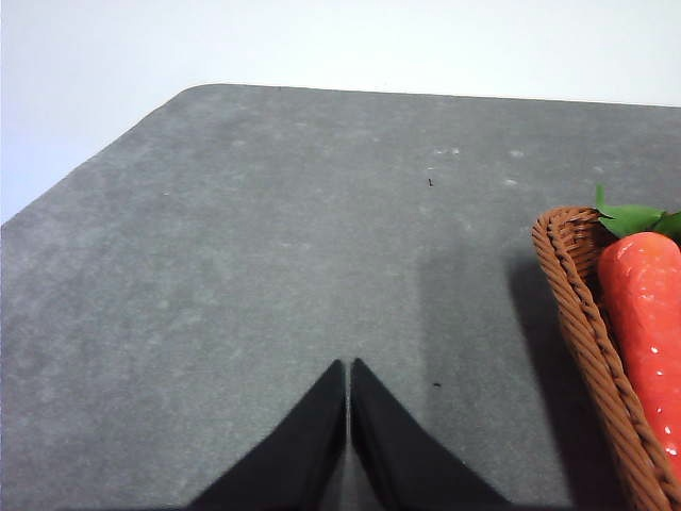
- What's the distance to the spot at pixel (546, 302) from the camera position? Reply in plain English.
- Close to 32.9 cm.
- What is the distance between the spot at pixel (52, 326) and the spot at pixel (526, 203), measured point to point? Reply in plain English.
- About 38.2 cm apart.
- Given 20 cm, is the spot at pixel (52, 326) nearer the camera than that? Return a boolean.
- false
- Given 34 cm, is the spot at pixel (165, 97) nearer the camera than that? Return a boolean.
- false
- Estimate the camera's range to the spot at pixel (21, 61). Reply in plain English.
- About 74.0 cm.
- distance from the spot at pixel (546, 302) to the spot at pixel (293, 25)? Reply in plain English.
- Looks like 53.6 cm.
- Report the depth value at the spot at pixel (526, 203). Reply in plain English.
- Estimated at 44.3 cm.
